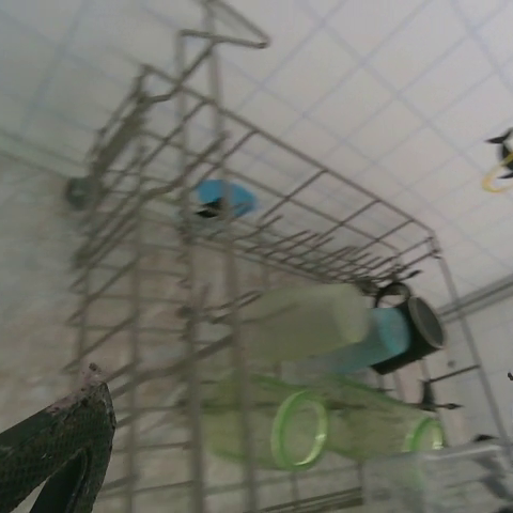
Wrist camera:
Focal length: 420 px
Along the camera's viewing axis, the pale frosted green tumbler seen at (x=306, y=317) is 39 cm out.
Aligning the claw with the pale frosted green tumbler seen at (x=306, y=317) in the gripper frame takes 1 cm left and 16 cm down.
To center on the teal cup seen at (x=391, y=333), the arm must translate right.
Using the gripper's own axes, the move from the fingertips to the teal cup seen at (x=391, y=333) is 9 cm right, 22 cm down and 32 cm forward.
